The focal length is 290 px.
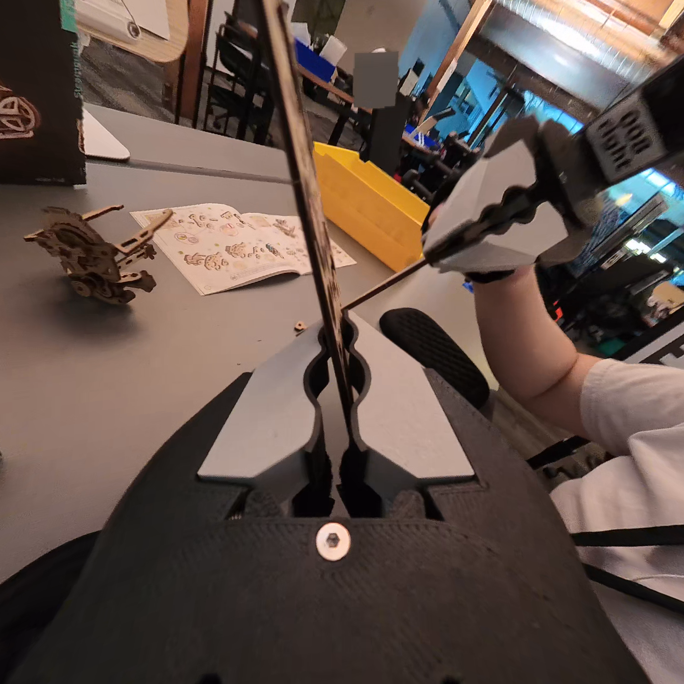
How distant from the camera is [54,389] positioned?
0.593ft

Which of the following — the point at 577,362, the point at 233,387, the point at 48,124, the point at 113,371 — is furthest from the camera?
the point at 577,362

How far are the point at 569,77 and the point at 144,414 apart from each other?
22.936 ft

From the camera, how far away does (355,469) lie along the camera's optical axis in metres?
0.23

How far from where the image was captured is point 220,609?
0.141ft

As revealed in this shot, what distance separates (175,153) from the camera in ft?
1.54

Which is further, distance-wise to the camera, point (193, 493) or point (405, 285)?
point (405, 285)

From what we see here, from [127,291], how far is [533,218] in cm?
29.4

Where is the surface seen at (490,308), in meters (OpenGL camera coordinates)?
(0.170, 0.038, -0.327)

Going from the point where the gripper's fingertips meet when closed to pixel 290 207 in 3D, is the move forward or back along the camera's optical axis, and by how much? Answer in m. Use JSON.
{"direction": "forward", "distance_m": 0.399}

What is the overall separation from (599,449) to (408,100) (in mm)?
2444

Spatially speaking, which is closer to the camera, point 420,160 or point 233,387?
point 233,387

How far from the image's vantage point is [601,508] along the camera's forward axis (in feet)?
0.82

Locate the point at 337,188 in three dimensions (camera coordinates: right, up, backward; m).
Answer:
(-0.008, 0.299, -0.559)

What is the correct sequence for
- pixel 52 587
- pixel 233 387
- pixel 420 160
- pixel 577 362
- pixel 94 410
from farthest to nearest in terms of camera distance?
pixel 420 160
pixel 577 362
pixel 94 410
pixel 52 587
pixel 233 387

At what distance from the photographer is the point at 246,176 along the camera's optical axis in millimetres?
545

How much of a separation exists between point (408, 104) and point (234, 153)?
1.18m

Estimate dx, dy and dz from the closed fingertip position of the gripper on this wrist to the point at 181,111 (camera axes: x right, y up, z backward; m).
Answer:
(-1.275, 1.815, -2.123)

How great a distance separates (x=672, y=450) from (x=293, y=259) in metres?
0.45

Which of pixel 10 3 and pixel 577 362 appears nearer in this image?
pixel 10 3

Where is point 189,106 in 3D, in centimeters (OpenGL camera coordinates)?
(-120.7, 186.1, -227.0)

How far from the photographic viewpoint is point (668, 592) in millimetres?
191

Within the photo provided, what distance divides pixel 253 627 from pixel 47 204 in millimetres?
394

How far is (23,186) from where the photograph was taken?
27.4 centimetres

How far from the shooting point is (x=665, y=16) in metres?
3.33

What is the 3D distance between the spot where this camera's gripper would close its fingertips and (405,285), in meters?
0.44

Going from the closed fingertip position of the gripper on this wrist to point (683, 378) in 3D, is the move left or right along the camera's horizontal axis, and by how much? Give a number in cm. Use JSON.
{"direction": "right", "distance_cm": 33.4}
